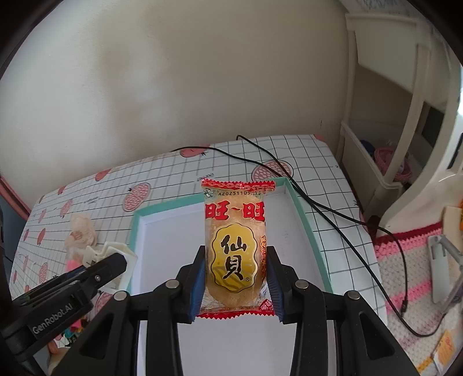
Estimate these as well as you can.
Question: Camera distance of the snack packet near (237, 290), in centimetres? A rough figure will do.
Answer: Approximately 9 centimetres.

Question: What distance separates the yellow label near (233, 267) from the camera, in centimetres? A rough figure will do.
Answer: It's roughly 10 centimetres from the lens.

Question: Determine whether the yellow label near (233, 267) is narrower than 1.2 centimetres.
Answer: Nope

